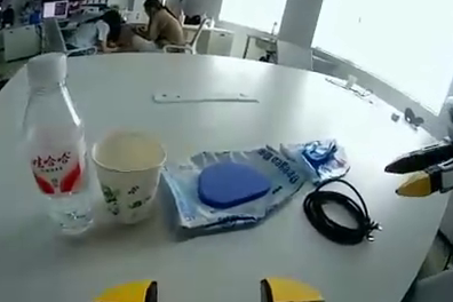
Input: The paper cup seen at <127, 175> — how long is it?
Output: About 0.09 m
Input: For this photo, is the white table seen at <214, 247> or the paper cup seen at <127, 175> closer to the camera?
Output: The paper cup
Input: I'd like the distance from the camera to the blue tissue pack seen at <323, 156>.
Output: About 0.42 m
